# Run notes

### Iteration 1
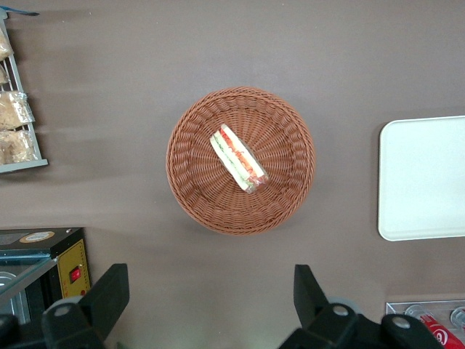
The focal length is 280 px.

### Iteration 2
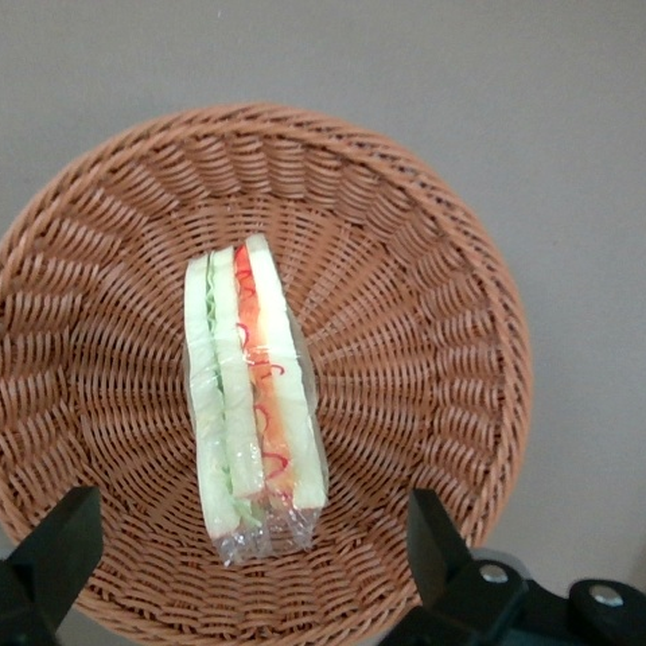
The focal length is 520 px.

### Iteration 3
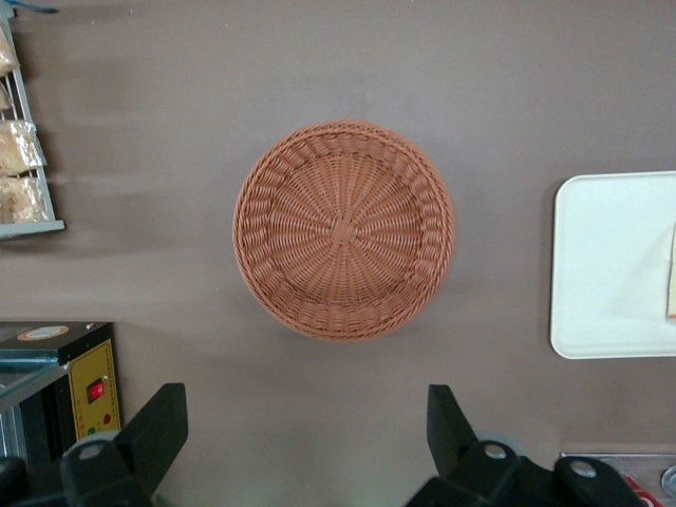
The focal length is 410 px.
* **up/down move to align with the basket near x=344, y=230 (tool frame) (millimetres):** up by 23
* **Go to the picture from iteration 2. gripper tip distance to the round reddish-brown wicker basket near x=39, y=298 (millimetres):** 185
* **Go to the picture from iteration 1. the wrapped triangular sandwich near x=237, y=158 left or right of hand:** right
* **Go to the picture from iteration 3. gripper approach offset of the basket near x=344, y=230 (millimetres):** 429
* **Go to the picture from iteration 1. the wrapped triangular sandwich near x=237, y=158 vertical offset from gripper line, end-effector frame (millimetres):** up by 29
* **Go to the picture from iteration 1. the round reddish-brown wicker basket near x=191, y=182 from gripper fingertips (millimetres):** 448
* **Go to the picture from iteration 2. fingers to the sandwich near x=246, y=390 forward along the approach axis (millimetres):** 51
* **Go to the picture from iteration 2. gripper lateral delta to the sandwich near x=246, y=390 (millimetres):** left by 8
